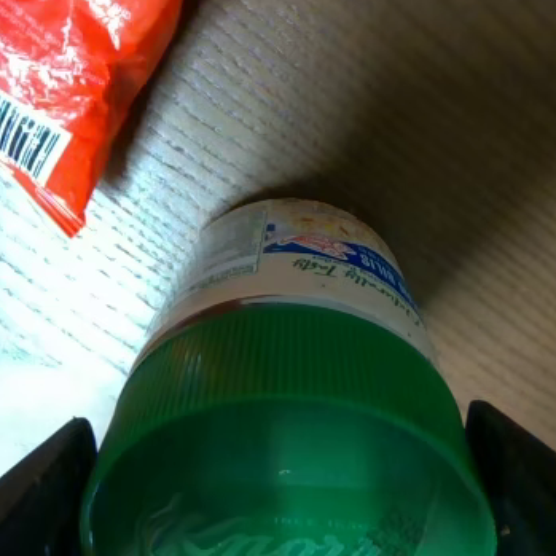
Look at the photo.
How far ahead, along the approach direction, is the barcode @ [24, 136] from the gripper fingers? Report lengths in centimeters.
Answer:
4.1 centimeters
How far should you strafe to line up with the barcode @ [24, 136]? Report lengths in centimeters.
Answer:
left 5.3 centimeters
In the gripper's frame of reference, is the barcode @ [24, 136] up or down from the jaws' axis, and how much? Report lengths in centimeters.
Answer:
up 5.1 centimeters
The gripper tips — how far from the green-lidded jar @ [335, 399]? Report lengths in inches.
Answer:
1.2 inches
